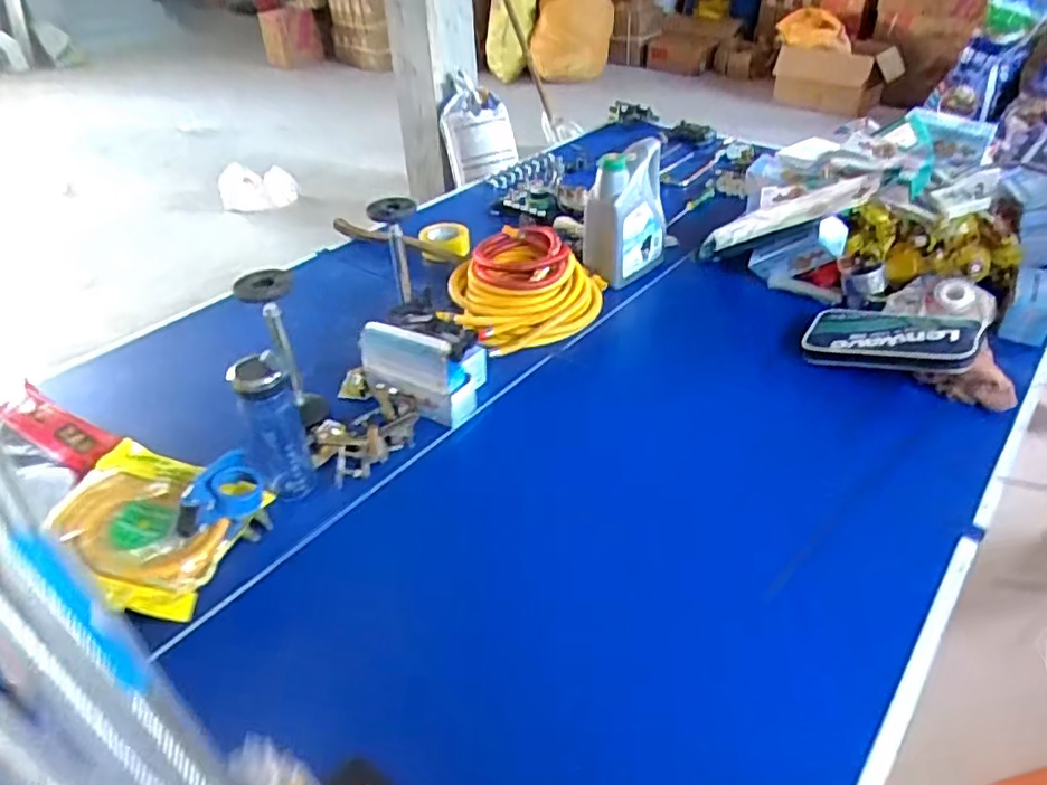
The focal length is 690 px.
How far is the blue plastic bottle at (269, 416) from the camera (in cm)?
103.0
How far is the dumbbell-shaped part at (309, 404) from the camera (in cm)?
116.9
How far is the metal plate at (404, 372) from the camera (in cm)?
118.7
